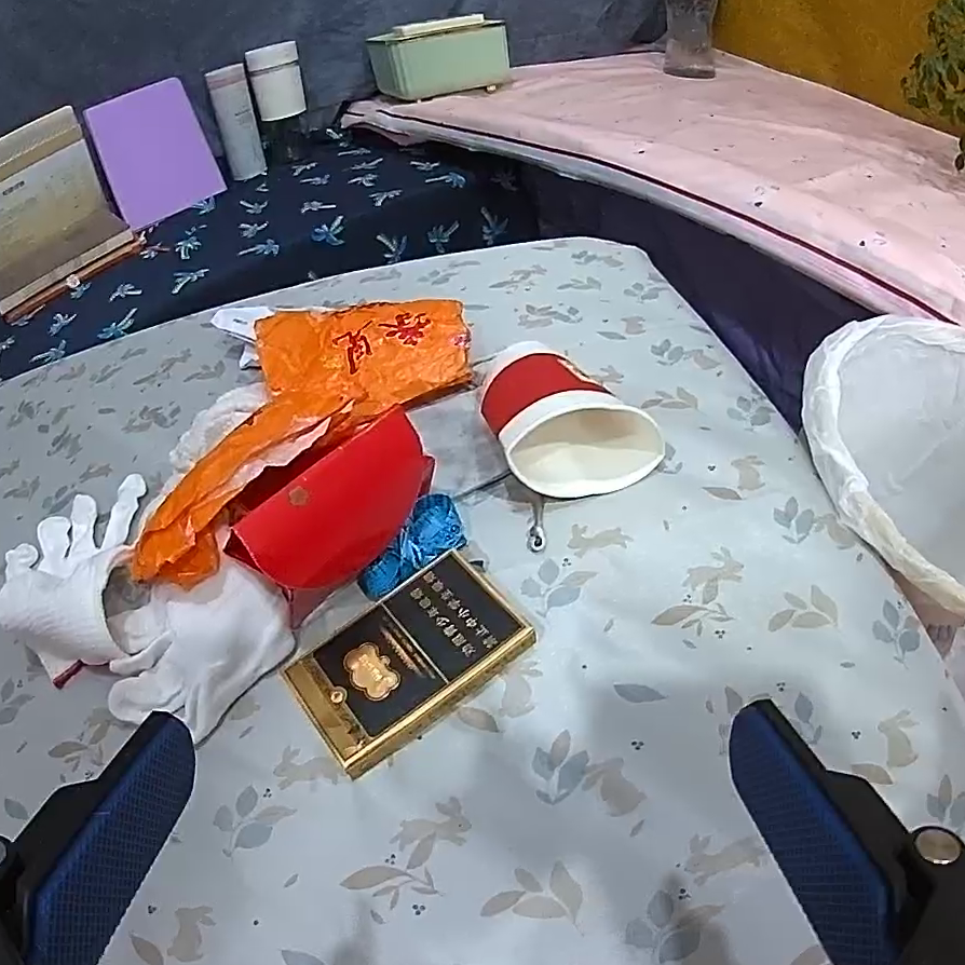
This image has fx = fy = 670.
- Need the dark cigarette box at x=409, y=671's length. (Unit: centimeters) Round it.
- Estimated 9 cm.
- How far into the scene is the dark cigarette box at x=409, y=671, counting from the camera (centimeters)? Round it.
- Roughly 26 cm from the viewpoint.
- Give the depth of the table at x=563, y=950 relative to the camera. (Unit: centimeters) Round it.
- Depth: 19 cm.
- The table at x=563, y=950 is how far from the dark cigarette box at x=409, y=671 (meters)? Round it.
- It's about 0.12 m.
